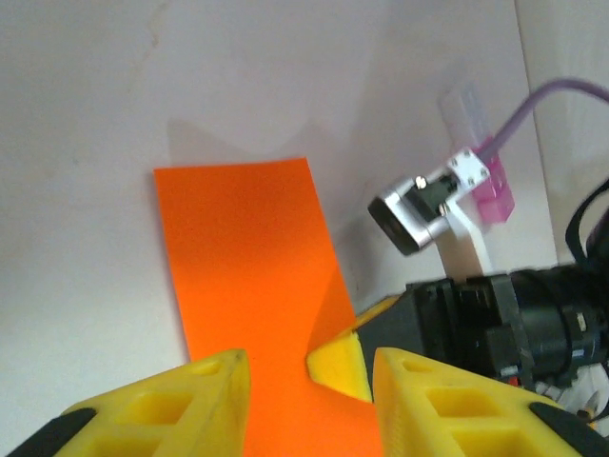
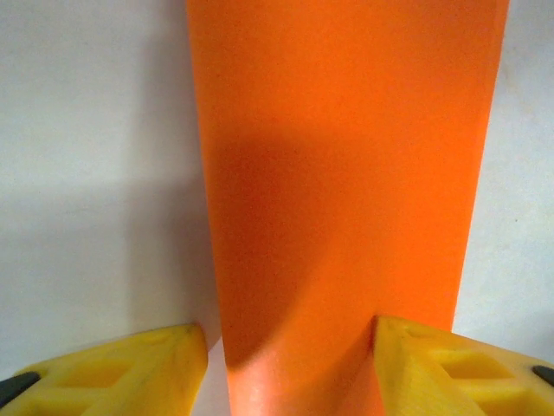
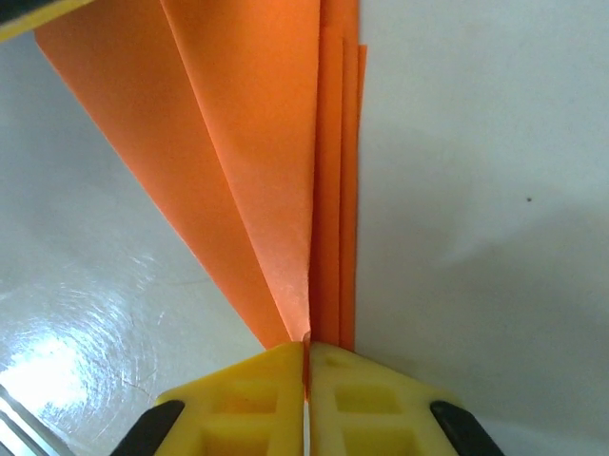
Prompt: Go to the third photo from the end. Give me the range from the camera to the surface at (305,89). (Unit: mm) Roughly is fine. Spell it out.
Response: two hundred forty-six millimetres

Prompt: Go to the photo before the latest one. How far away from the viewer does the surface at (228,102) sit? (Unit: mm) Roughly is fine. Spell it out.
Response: sixty-three millimetres

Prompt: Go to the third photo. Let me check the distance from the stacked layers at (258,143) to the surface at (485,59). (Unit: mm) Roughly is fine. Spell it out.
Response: forty-five millimetres

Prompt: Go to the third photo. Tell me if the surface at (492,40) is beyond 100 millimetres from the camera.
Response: no

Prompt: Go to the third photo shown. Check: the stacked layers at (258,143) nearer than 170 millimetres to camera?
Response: yes

